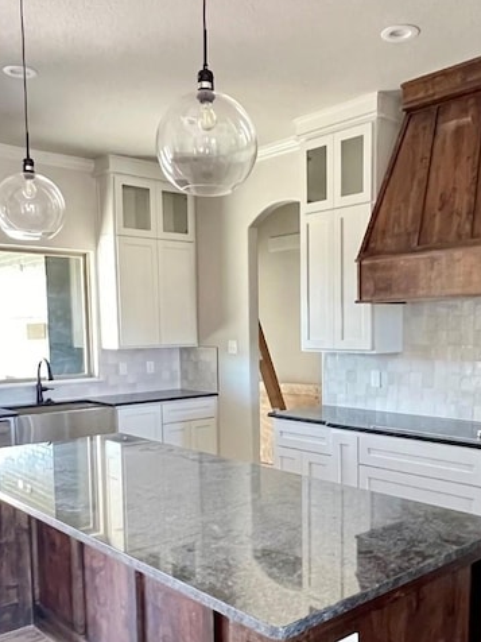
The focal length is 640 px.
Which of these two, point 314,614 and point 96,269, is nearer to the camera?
point 314,614

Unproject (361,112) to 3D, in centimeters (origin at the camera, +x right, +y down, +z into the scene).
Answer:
(77, -129, 416)

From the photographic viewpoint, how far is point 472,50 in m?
3.43

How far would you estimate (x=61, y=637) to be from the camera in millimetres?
2978

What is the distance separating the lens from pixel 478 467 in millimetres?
3213

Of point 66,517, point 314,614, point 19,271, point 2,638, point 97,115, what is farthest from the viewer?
point 19,271

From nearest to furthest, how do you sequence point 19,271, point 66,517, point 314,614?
1. point 314,614
2. point 66,517
3. point 19,271

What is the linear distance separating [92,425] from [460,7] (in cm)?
376

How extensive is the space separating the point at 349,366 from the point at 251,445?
58.5 inches

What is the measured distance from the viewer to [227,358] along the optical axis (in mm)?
5896

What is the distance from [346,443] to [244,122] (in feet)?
7.96

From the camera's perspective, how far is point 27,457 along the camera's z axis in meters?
2.92

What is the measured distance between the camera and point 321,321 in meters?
4.48

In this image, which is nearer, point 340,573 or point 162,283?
point 340,573

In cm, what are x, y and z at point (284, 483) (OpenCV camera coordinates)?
(17, 62, 240)

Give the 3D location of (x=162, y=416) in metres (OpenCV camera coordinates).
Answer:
(-0.68, 0.84, 5.60)

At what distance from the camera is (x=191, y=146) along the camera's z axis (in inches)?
78.9

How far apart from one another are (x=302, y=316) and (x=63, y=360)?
7.61 feet

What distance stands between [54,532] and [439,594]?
1968 mm

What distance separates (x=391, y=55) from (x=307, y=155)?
1.16 m

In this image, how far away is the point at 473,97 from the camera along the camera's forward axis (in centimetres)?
359

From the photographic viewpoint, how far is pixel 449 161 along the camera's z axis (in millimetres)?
3650

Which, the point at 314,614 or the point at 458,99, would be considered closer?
the point at 314,614
